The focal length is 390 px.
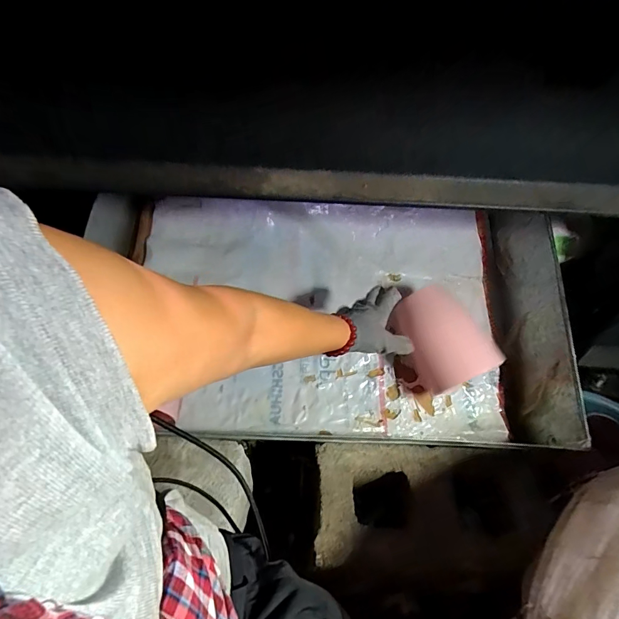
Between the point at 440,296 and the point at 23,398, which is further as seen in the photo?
the point at 440,296

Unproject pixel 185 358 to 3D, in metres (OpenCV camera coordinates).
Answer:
(-0.078, 0.031, 0.245)

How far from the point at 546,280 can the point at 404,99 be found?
1.425 feet

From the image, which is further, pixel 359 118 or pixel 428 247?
pixel 428 247

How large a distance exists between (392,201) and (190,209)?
56.3 cm

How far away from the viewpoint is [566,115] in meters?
0.530

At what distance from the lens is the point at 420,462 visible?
696 millimetres

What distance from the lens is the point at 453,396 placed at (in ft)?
2.583

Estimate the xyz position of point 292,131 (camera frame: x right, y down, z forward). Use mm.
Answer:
(-26, -273, 596)

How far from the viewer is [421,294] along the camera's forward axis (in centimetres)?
76.7

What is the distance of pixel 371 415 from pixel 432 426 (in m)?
0.121

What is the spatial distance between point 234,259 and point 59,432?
30.07 inches

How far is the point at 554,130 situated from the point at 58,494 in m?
0.678

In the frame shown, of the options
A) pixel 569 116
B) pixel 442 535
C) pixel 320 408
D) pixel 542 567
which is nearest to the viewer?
pixel 542 567

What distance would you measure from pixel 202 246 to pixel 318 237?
0.268 meters

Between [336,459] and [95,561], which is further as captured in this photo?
[336,459]

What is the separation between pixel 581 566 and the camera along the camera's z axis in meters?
0.407

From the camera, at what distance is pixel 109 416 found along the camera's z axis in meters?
0.156

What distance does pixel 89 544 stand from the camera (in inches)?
6.31

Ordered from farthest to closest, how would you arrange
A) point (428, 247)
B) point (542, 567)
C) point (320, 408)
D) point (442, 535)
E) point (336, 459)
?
point (428, 247) → point (320, 408) → point (336, 459) → point (442, 535) → point (542, 567)

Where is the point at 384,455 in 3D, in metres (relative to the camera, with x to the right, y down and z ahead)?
(0.135, 0.262, 0.695)

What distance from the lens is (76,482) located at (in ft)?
0.463

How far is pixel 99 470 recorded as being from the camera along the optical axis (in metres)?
0.148
